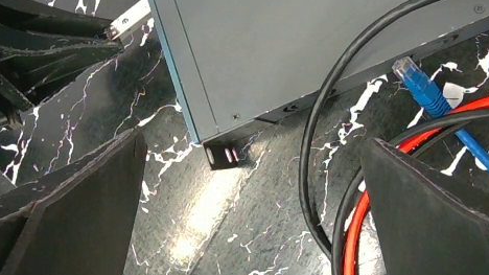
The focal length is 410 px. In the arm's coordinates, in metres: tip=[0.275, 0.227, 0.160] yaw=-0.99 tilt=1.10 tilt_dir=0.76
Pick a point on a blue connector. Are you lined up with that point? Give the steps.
Blue connector: pixel (424, 90)
Spot straight below the gripper: (324, 160)
Error right in the image ≈ 0.067 m
Error up in the image ≈ 0.038 m
Image right, in the arm's axes = (cos(yaw), sin(yaw)) = (cos(-0.99), sin(-0.99)) = (0.549, -0.836)
Image up, in the arm's axes = (-sin(yaw), cos(yaw)) = (0.836, 0.549)
Move = error right × image right + error up × image up = 0.067 × (0.549, -0.836) + 0.038 × (0.836, 0.549) = (0.069, -0.035) m
New position = tip + move = (0.275, 0.227) + (0.069, -0.035) = (0.344, 0.192) m
Length of the move = √(0.069² + (-0.035)²) = 0.077 m
Lined up (within 0.02 m)? 0.077 ≥ 0.02, so no
